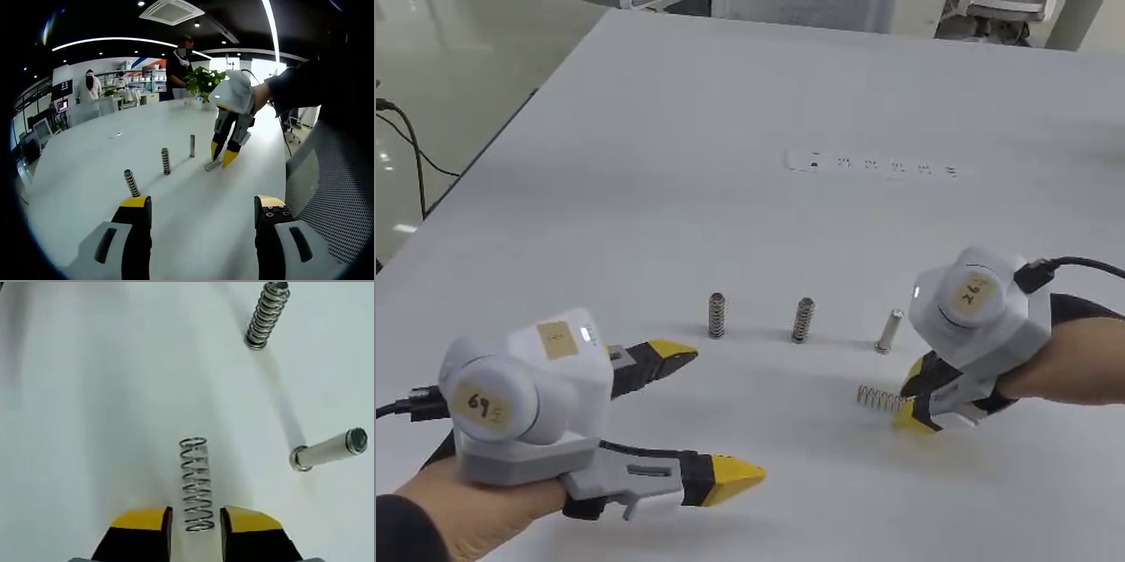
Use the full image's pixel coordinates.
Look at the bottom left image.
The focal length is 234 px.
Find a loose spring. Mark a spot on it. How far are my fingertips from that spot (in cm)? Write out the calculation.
Where the fingertips would meet: pixel (193, 520), depth ≈ 12.5 cm
Loose spring: pixel (198, 479), depth ≈ 12.5 cm
Ahead = object depth − fingertip depth = 12.5 − 12.5 = 0.0 cm
Right of the fingertips ≈ 0.2 cm
Down from the fingertips ≈ -2.5 cm
Total distance = √(ahead² + right² + down²) = √(0.0² + 0.2² + (-2.5)²) = 2.5 cm
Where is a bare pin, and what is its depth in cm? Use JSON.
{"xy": [330, 451], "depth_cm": 9.3}
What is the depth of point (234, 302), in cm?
17.5
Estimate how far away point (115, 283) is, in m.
0.185
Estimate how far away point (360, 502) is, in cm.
11.8
